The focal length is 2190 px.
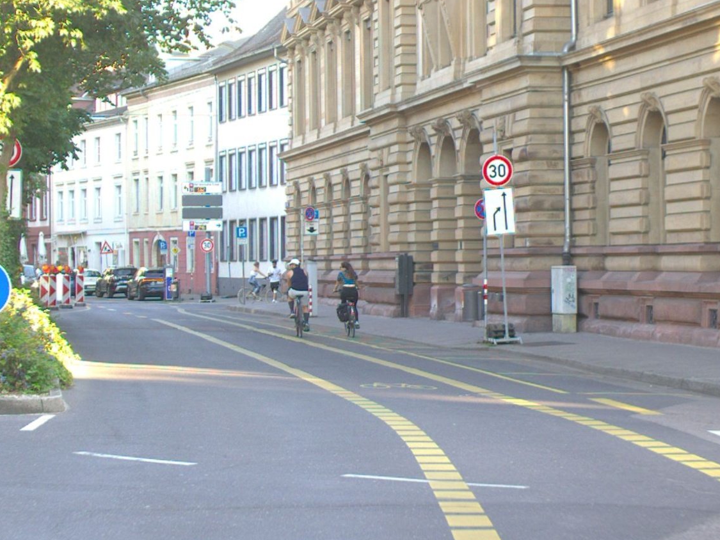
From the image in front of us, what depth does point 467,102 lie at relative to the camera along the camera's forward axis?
2149 inches

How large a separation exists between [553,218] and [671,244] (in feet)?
15.7

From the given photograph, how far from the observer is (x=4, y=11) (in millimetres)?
37086

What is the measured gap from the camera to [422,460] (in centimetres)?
1719

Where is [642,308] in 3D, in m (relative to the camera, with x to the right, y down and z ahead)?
(5.41, 0.73, 41.98)

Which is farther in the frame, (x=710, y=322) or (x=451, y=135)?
(x=451, y=135)

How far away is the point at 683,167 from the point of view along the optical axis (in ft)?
131

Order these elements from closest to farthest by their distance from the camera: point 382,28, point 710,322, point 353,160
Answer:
point 710,322
point 382,28
point 353,160

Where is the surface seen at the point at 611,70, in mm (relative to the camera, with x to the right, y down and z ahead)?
(5110, -4027, 44694)

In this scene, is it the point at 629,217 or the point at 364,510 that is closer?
the point at 364,510

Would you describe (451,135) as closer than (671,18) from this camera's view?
No

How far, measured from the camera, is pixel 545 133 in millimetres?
46245

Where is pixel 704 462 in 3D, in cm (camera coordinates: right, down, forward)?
(269, 149, 1715)

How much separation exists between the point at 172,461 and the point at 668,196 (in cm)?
2591

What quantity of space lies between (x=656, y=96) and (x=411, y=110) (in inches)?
718

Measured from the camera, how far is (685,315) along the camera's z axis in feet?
130

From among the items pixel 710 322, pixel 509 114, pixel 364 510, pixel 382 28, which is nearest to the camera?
pixel 364 510

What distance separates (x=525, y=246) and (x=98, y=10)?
18.0 metres

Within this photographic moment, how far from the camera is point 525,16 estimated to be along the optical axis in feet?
160

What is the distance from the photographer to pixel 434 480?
51.0 ft

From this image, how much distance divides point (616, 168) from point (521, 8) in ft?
18.3

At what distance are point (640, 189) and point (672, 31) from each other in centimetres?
404

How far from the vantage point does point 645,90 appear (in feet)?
139
